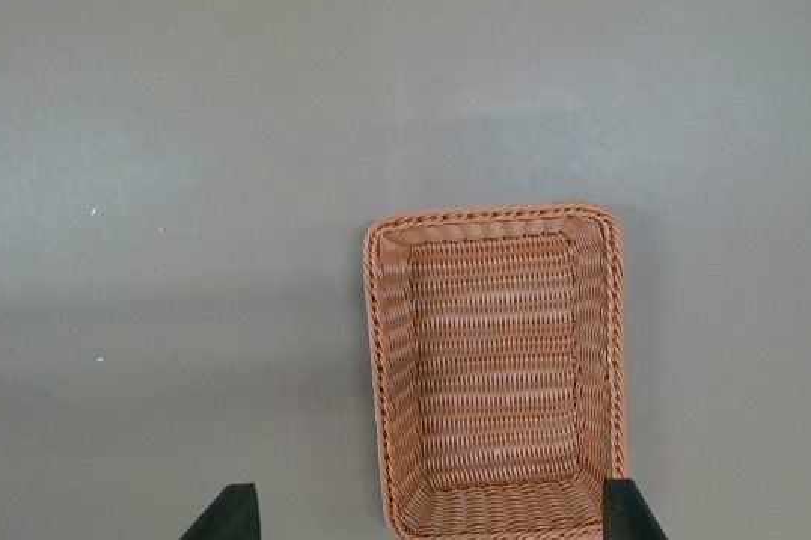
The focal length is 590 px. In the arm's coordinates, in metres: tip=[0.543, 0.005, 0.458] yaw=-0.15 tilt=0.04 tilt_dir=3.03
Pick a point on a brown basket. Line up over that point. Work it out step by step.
Brown basket: pixel (495, 302)
Going straight down, the gripper lands at: (475, 285)
Gap right in the image ≈ 0.020 m
Gap up in the image ≈ -0.018 m
Image right, in the arm's axes = (cos(yaw), sin(yaw)) = (cos(-0.15), sin(-0.15)) = (0.989, -0.149)
Image up, in the arm's axes = (-sin(yaw), cos(yaw)) = (0.149, 0.989)
Move = gap right × image right + gap up × image up = 0.020 × (0.989, -0.149) + (-0.018) × (0.149, 0.989) = (0.017, -0.021) m
Target = tip + move = (0.543, 0.005) + (0.017, -0.021) = (0.560, -0.016) m
Length of the move = √(0.017² + (-0.021)²) = 0.027 m
Lined up before moving (within 0.02 m)? 0.027 ≥ 0.02, so no
